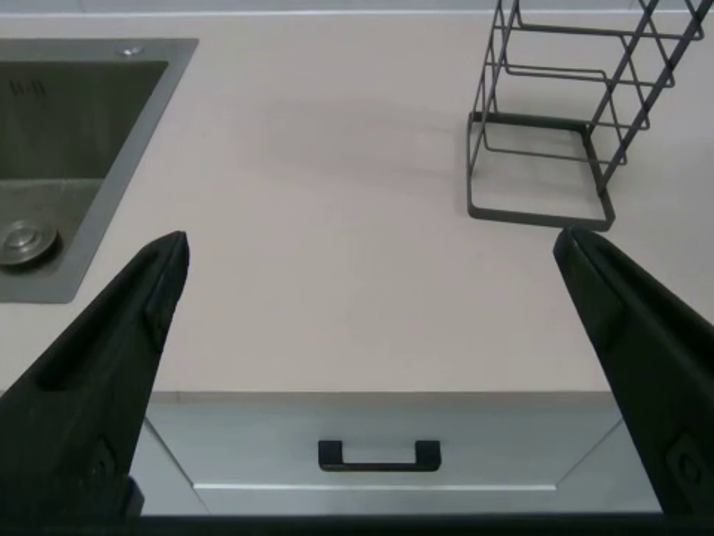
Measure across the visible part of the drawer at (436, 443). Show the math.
True span ~ 35.8 cm
Edge pixels: (167, 443), (595, 443)
Span in the image = 595 - 167 = 428 px
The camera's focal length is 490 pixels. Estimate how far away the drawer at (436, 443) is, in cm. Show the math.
Depth = focal length * true span / span in the image = 490 * 35.8 / 428 = 41.0 cm
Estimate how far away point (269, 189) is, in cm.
44.1
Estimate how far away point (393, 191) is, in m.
0.439
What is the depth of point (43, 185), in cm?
71.1
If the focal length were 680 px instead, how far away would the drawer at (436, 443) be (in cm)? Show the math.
Depth = focal length * true span / span in the image = 680 * 35.8 / 428 = 56.9 cm
